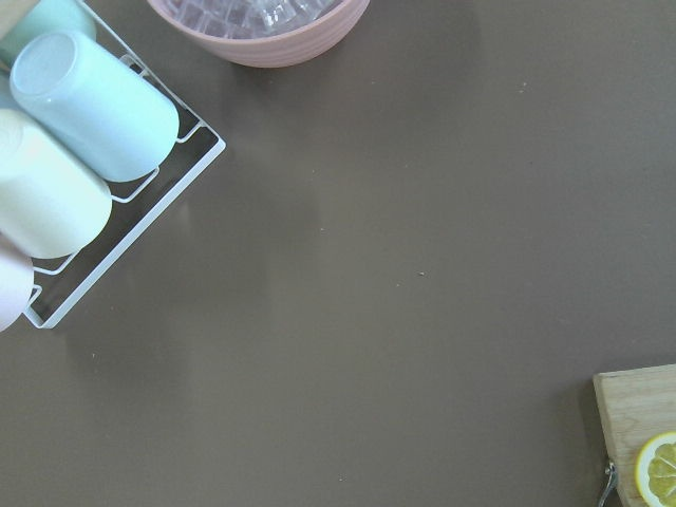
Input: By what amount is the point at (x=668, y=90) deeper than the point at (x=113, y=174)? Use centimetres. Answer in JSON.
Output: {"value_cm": 6.0}
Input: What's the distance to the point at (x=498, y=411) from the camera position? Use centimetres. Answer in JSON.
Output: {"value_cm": 37.5}
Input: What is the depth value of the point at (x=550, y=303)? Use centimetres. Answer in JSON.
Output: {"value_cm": 38.3}
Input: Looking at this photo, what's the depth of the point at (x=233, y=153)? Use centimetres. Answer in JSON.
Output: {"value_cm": 43.5}
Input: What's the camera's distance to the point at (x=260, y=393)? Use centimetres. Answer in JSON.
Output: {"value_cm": 39.8}
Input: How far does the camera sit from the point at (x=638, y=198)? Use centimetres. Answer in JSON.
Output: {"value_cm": 38.8}
